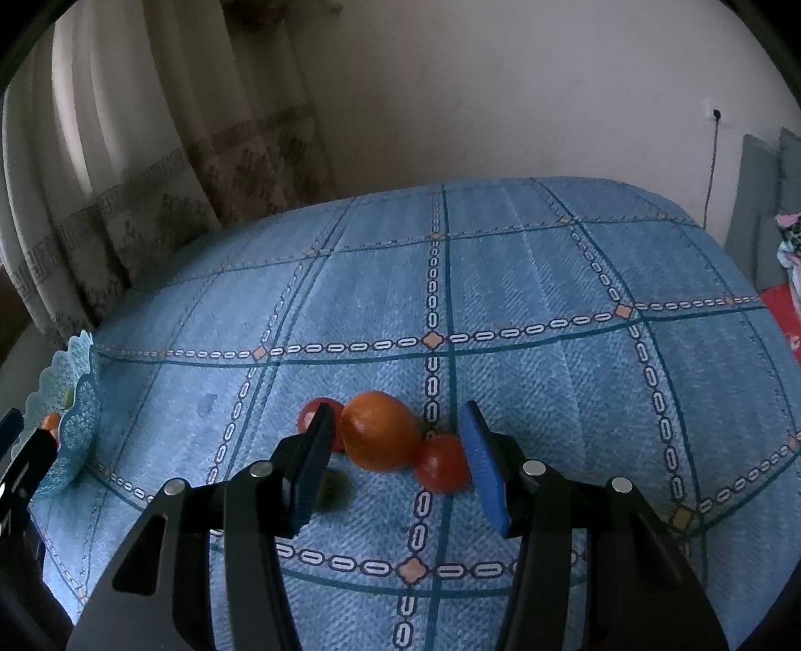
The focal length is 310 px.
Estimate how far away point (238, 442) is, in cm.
16.3
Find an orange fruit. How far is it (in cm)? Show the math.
Location: (379, 428)
Edges: (343, 440), (416, 422)
Size in the image = √((416 − 343)² + (440 − 422)²) = 75 px
Actual size ≈ 3.1 cm
Distance = focal length × actual size ÷ size in the image = 310 × 3.1 ÷ 75 = 12.8 cm
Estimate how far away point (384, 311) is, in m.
0.215
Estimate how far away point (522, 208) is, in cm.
28.6
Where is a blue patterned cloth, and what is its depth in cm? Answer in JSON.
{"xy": [605, 335], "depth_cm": 15.5}
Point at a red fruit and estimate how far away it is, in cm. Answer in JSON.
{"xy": [440, 466], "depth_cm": 11.6}
